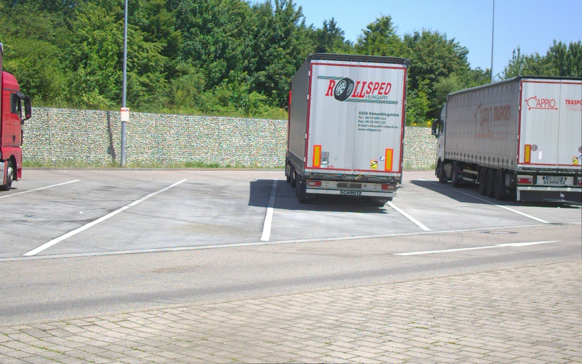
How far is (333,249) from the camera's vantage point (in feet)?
56.4

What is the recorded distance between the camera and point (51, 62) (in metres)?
48.7

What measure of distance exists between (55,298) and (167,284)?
1667mm

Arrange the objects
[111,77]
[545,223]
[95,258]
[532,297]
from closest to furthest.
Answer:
[532,297], [95,258], [545,223], [111,77]

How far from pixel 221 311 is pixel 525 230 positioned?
15.3 meters

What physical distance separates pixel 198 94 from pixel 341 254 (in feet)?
129

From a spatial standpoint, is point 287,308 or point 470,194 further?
point 470,194

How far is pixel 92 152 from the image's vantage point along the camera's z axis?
155 ft

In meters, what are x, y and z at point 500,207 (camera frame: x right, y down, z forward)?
(6.29, 0.86, 30.90)

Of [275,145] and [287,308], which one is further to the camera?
[275,145]

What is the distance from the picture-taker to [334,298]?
10206 millimetres

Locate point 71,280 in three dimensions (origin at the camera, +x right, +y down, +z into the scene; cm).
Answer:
(-261, 122, 1245)

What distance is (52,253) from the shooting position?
16042 millimetres

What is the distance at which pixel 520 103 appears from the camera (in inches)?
1304

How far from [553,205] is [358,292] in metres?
23.9

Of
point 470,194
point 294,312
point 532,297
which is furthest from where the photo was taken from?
point 470,194

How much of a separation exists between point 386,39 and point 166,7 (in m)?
15.0

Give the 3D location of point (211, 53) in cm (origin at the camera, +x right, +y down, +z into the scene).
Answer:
(-422, -673, 5627)

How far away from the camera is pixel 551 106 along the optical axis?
31.9 m

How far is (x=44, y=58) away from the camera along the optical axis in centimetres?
4846

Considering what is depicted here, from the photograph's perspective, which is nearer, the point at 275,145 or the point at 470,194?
the point at 470,194

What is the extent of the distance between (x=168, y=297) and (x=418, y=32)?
212ft

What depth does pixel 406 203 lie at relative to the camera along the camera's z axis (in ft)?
101
